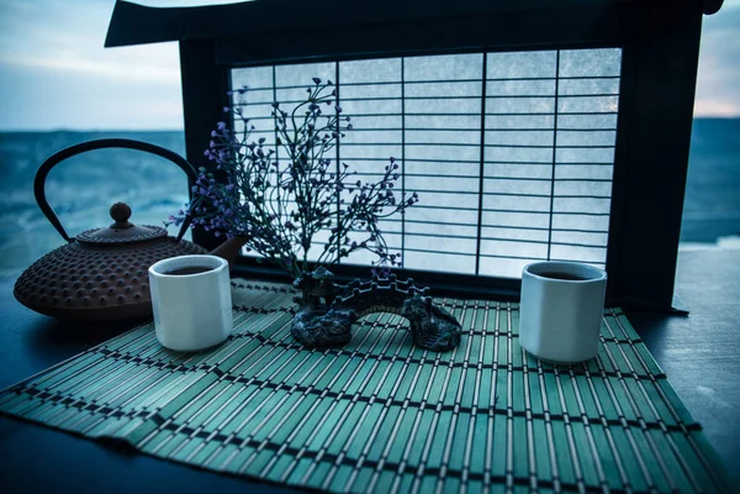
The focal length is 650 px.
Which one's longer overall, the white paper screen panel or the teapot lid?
The white paper screen panel.
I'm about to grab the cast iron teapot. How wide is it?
15.8 cm.
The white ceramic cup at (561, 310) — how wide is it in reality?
5.8 cm.
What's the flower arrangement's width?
17.1 cm.
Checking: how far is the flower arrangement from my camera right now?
53.6 cm.
